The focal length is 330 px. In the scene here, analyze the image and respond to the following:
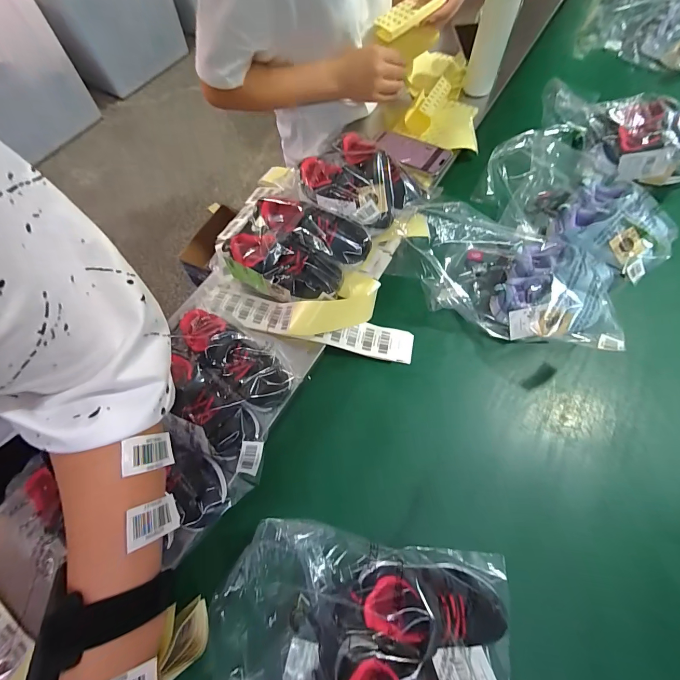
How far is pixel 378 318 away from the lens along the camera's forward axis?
1.733 feet

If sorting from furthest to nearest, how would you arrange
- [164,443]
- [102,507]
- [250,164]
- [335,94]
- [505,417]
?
[250,164]
[335,94]
[505,417]
[164,443]
[102,507]

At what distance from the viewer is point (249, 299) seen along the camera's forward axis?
529 mm

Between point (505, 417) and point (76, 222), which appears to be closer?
point (76, 222)

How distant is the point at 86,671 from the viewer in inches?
7.25

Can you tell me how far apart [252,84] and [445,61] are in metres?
0.46

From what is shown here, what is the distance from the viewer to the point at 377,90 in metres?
0.58

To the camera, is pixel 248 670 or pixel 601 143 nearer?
pixel 248 670

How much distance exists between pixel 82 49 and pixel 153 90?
12.44 inches

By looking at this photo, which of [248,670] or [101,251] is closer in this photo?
[101,251]

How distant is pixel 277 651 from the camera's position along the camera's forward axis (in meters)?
0.36

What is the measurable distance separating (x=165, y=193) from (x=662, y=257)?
5.862 ft

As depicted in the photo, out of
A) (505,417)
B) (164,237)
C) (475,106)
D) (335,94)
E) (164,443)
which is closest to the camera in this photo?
(164,443)

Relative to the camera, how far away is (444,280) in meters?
0.51

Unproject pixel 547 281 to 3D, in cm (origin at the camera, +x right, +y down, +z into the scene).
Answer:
(29.8, -8.4, 47.3)

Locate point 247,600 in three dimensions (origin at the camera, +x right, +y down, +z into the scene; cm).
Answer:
(-10.7, 30.2, 38.2)

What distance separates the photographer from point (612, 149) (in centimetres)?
60.3

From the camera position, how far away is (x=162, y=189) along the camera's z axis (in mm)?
1580

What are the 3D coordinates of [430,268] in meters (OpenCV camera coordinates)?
(0.136, -0.108, 0.493)

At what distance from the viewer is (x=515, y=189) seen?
601 millimetres

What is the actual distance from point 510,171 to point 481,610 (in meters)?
0.67

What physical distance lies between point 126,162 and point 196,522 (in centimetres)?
190.4

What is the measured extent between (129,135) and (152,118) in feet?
0.53
